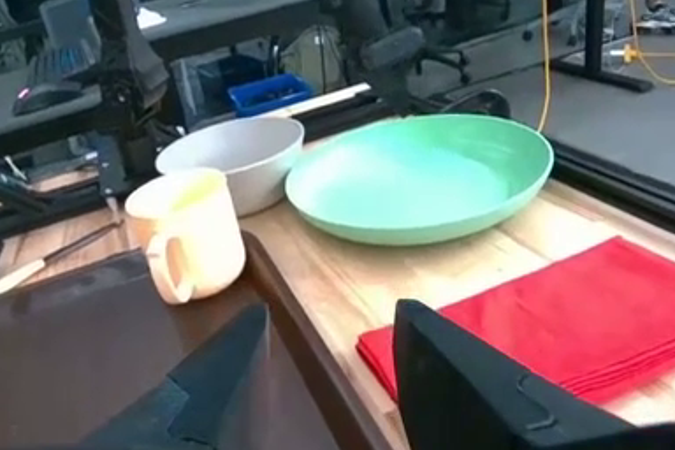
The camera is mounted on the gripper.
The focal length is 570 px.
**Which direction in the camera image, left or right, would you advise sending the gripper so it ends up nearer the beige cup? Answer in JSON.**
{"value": "left"}

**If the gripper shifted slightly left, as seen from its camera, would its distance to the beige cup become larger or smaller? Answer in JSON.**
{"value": "smaller"}

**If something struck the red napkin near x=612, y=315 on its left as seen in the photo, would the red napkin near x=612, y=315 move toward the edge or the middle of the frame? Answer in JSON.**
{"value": "the edge"}

